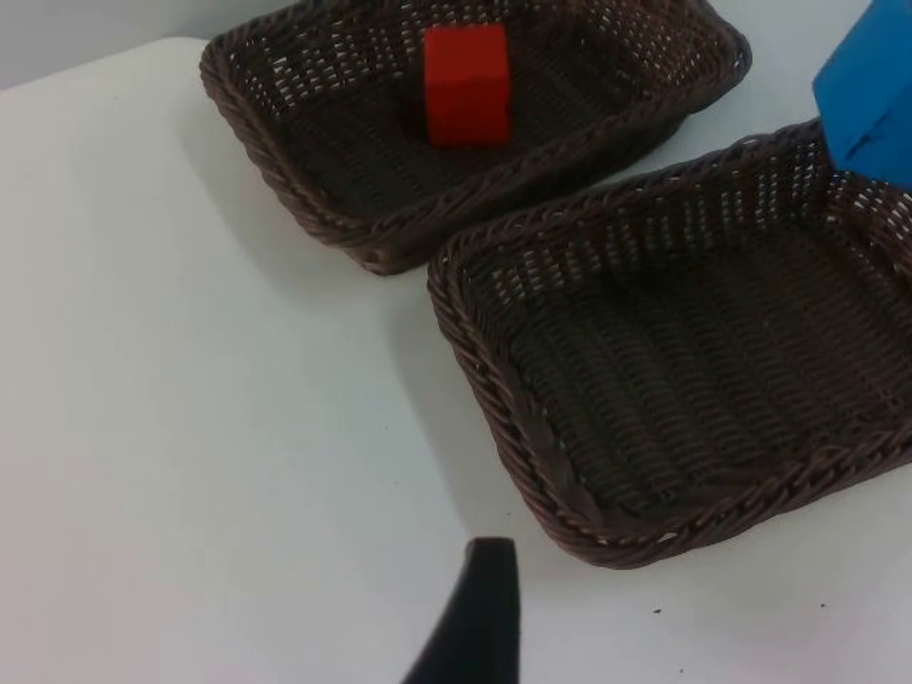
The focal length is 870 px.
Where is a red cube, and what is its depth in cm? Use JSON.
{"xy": [466, 64], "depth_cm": 50.9}
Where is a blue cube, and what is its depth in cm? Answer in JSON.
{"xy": [862, 89], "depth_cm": 32.0}
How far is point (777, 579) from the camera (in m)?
0.42
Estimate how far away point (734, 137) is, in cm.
57.9
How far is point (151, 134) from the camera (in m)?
0.58
